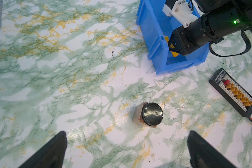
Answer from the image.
**The bin near (x=152, y=26): how do the jaws need to move on all three axes to get there in cm?**
8.3cm to the right; 2.4cm up; 30.7cm forward

